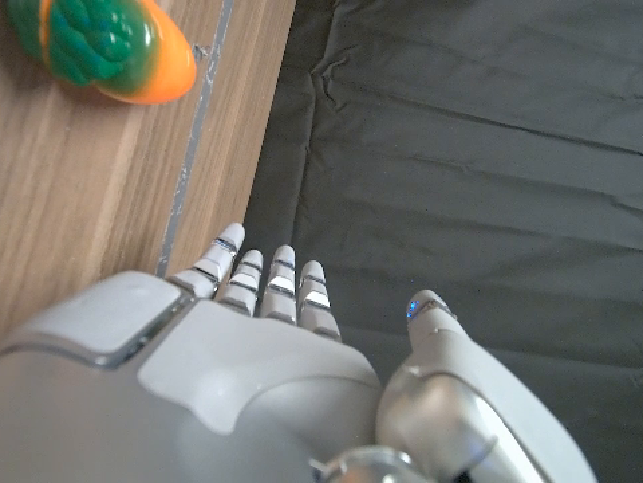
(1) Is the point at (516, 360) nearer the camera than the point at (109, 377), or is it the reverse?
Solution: point at (109, 377)
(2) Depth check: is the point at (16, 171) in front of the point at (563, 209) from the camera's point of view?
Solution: Yes.
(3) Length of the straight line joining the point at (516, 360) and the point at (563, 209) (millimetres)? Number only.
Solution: 268
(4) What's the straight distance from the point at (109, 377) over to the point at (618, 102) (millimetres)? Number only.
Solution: 847
